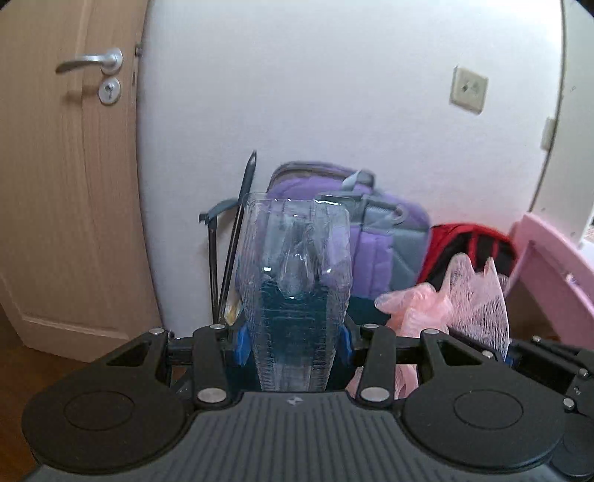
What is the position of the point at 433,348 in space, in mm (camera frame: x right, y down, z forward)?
(46, 34, 78)

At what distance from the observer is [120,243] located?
23.34 inches

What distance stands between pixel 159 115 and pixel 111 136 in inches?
4.96

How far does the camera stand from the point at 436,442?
4.0cm

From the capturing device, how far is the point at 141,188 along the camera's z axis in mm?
633

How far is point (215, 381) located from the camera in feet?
0.208

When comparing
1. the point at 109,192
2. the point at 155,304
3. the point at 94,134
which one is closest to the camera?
the point at 94,134

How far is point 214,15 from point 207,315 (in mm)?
831

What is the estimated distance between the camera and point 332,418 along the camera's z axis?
5.2 centimetres

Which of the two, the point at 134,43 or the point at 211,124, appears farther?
the point at 211,124

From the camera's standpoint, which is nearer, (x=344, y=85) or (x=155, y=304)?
(x=344, y=85)

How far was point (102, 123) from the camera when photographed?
440mm

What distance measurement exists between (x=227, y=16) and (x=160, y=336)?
2.004 feet

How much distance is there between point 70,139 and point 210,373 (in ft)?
2.161

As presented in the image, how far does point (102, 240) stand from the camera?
0.580 m

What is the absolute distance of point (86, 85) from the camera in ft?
1.259

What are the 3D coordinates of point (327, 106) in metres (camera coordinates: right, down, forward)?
(0.070, -0.282, 0.510)
